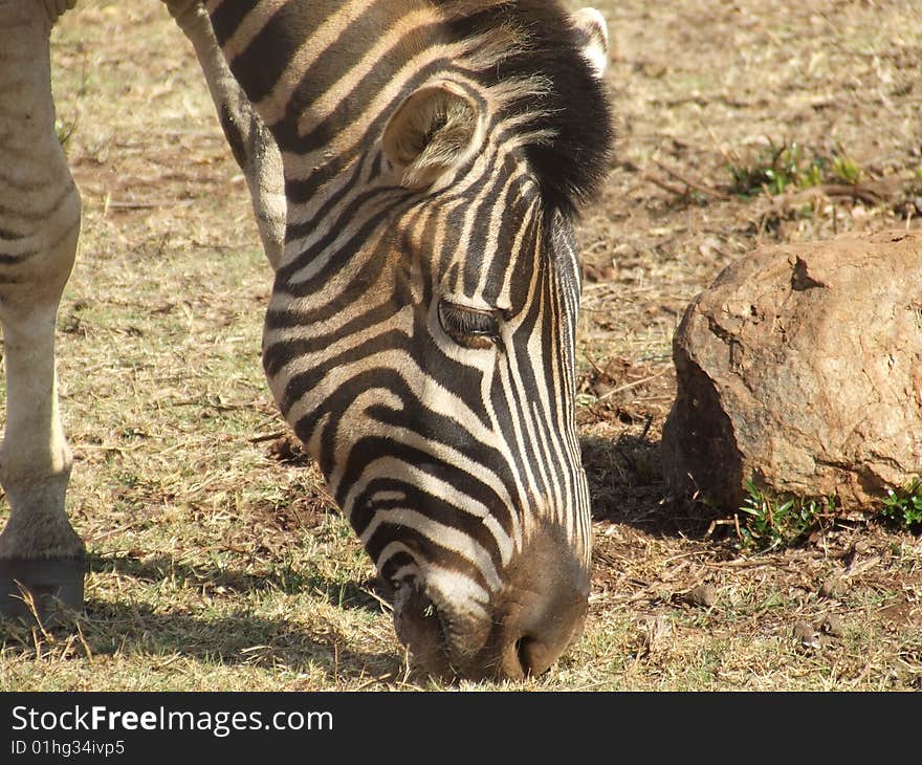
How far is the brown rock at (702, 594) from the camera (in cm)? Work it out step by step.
Edges: (687, 596), (717, 596)
Physical size ≈ 10.8 cm
Size in pixels = 717 - 687 = 30 px
Focal length ≈ 2440 px
Depth = focal length · physical size / size in pixels = 2440 · 10.8 / 30 = 878.4 cm
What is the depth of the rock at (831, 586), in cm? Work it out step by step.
Edges: (819, 587), (848, 587)
Physical size ≈ 10.4 cm
Size in pixels = 848 - 819 = 29 px
Depth = focal length · physical size / size in pixels = 2440 · 10.4 / 29 = 875.0 cm
